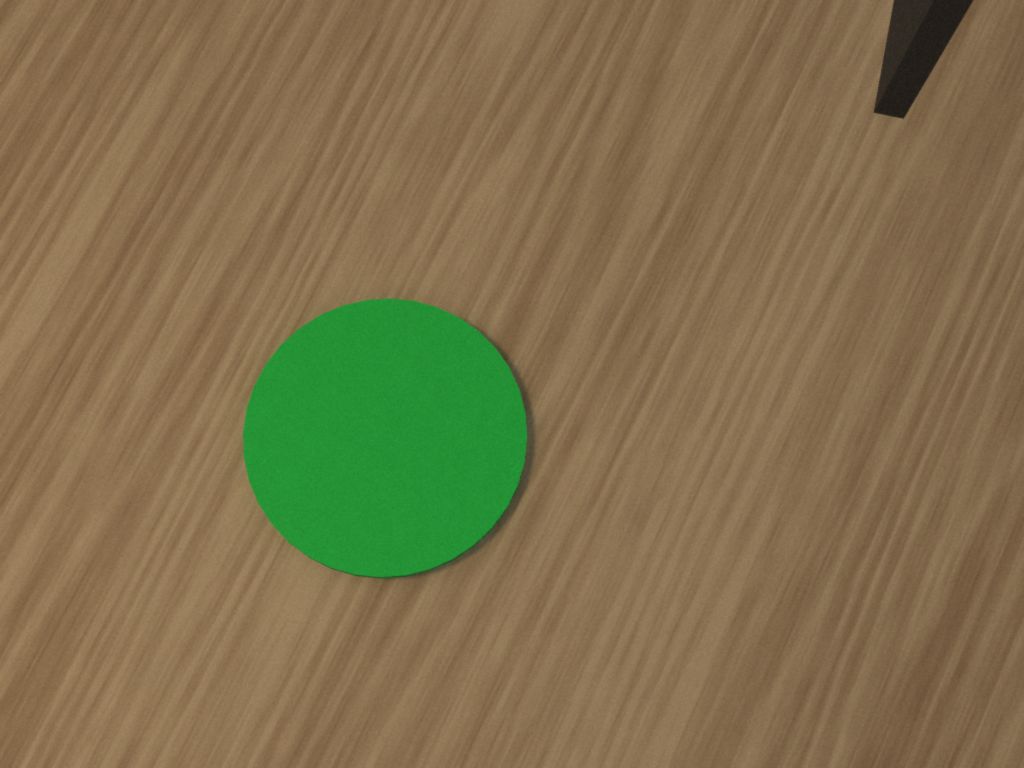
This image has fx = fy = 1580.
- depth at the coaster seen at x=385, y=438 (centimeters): 48.5
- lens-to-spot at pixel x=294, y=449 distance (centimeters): 48.4
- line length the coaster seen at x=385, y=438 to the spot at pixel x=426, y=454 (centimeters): 1.4
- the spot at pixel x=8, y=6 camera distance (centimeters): 52.5
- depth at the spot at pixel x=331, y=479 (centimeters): 48.2
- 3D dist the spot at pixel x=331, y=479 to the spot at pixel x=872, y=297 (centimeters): 17.9
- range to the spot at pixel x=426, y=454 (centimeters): 48.4
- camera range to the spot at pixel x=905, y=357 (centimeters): 49.4
